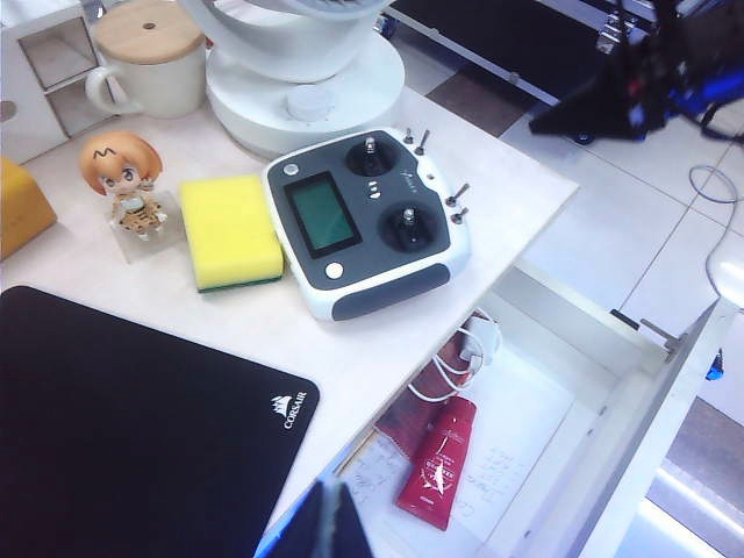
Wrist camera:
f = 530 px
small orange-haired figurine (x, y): [126, 187]
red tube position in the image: [438, 462]
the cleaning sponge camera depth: 17.5 in
